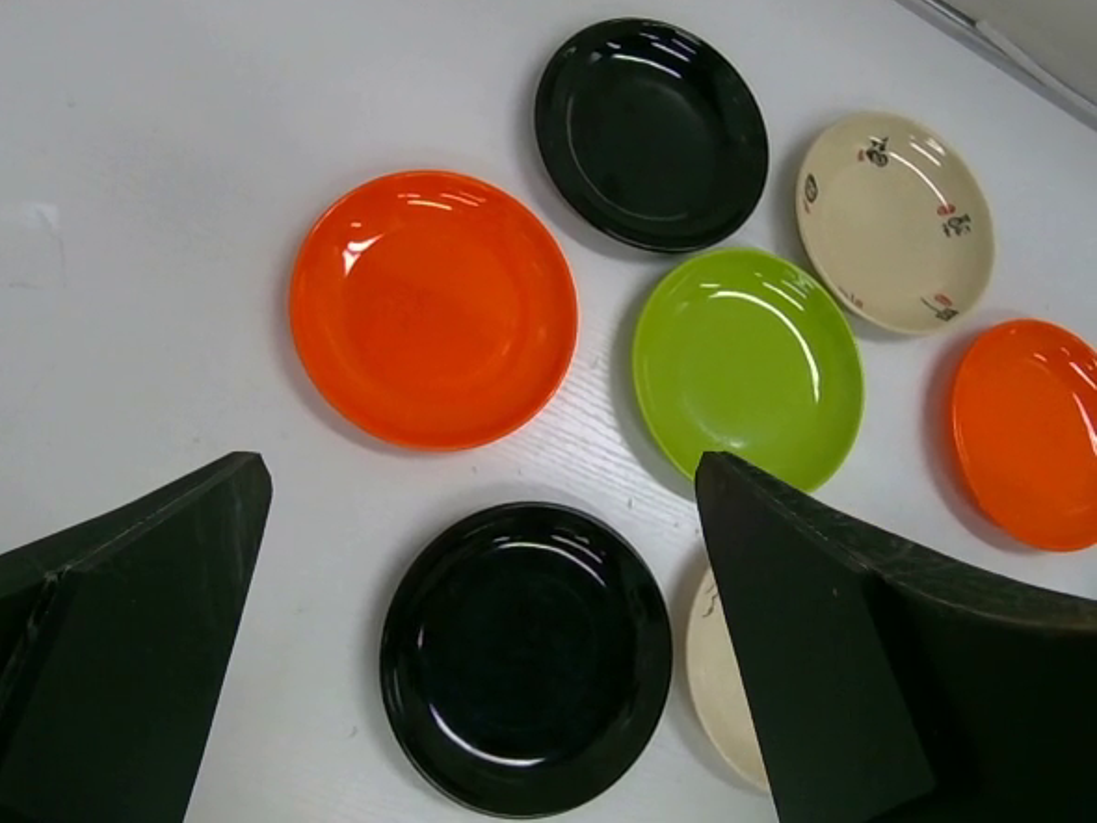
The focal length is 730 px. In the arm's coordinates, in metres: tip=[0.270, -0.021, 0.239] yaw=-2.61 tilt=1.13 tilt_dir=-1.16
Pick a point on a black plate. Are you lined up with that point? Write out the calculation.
Black plate: pixel (528, 632)
Spot straight below the gripper: (381, 517)
Error right in the picture ≈ 0.075 m
Error up in the picture ≈ -0.058 m
Picture right, in the arm's axes = (cos(yaw), sin(yaw)) = (cos(-2.61), sin(-2.61)) = (-0.862, -0.507)
Picture up, in the arm's axes = (-sin(yaw), cos(yaw)) = (0.507, -0.862)
Move = error right × picture right + error up × picture up = 0.075 × (-0.862, -0.507) + (-0.058) × (0.507, -0.862) = (-0.094, 0.012) m
New position = tip + move = (0.270, -0.021) + (-0.094, 0.012) = (0.176, -0.009) m
Distance to move = √((-0.094)² + 0.012²) = 0.095 m
Lined up (within 0.02 m)? 0.095 ≥ 0.02, so no
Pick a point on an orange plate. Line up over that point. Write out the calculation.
Orange plate: pixel (434, 294)
Spot straight below the gripper: (381, 517)
Error right in the picture ≈ 0.024 m
Error up in the picture ≈ 0.117 m
Picture right, in the arm's axes = (cos(yaw), sin(yaw)) = (cos(-2.61), sin(-2.61)) = (-0.862, -0.507)
Picture up, in the arm's axes = (-sin(yaw), cos(yaw)) = (0.507, -0.862)
Move = error right × picture right + error up × picture up = 0.024 × (-0.862, -0.507) + 0.117 × (0.507, -0.862) = (0.039, -0.113) m
New position = tip + move = (0.270, -0.021) + (0.039, -0.113) = (0.309, -0.134) m
Distance to move = √(0.039² + (-0.113)²) = 0.120 m
Already lined up (within 0.02 m)? 0.120 ≥ 0.02, so no
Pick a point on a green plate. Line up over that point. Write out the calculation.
Green plate: pixel (748, 363)
Spot straight below the gripper: (381, 517)
Error right in the picture ≈ 0.212 m
Error up in the picture ≈ 0.091 m
Picture right, in the arm's axes = (cos(yaw), sin(yaw)) = (cos(-2.61), sin(-2.61)) = (-0.862, -0.507)
Picture up, in the arm's axes = (-sin(yaw), cos(yaw)) = (0.507, -0.862)
Move = error right × picture right + error up × picture up = 0.212 × (-0.862, -0.507) + 0.091 × (0.507, -0.862) = (-0.137, -0.186) m
New position = tip + move = (0.270, -0.021) + (-0.137, -0.186) = (0.133, -0.207) m
Distance to move = √((-0.137)² + (-0.186)²) = 0.231 m
Already lined up (within 0.02 m)? 0.231 ≥ 0.02, so no
